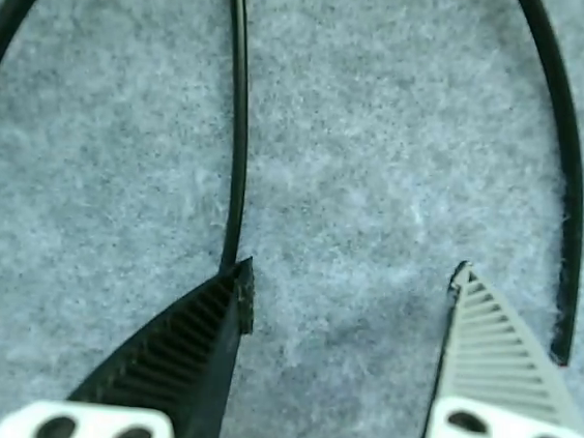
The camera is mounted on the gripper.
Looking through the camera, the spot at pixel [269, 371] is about thirteen centimetres away.
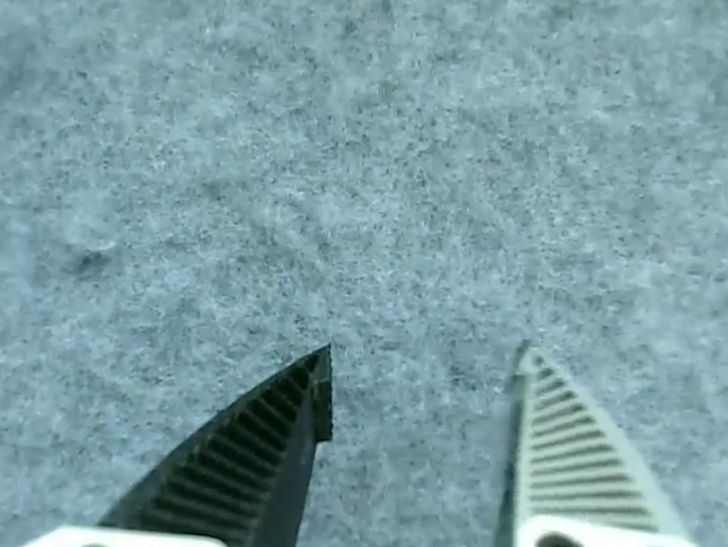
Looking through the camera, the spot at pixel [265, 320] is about thirteen centimetres away.
